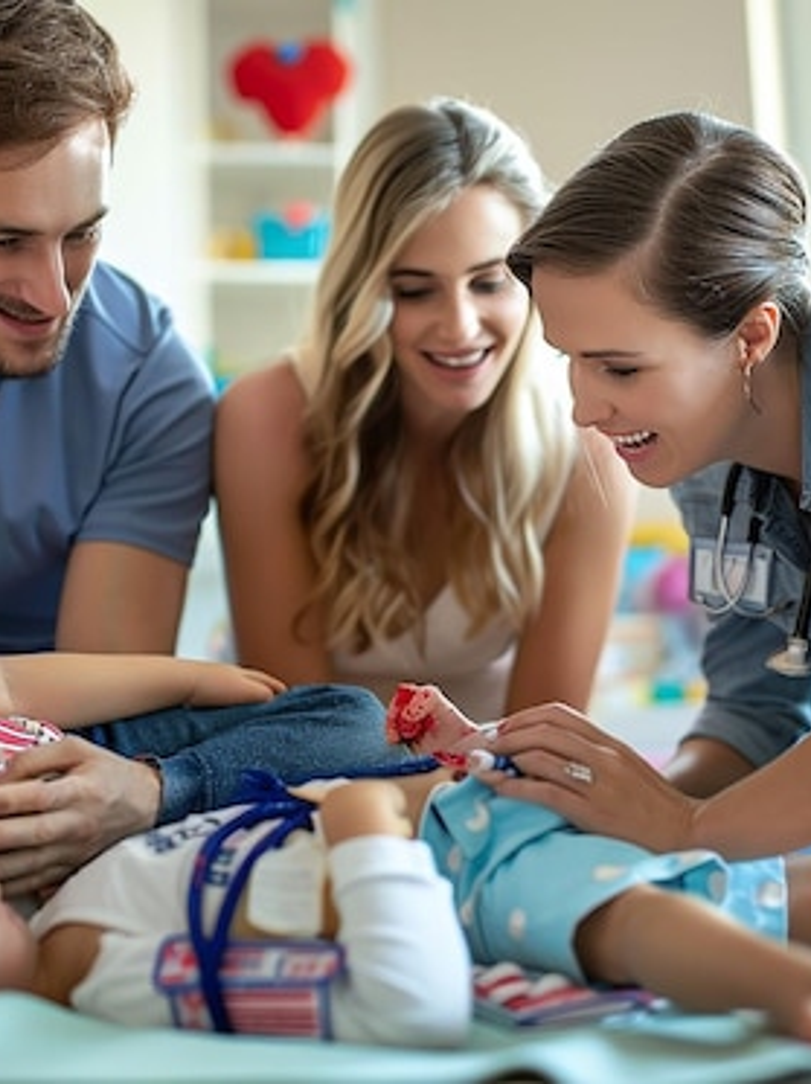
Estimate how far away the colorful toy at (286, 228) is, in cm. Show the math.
Endpoints: (251, 231), (329, 231)
Actual size: about 16.5 cm
Size in the image = 329 - 251 = 78 px
Focal length: about 1750 px
Distance = focal length * actual size / size in the image = 1750 * 16.5 / 78 = 370.2 cm
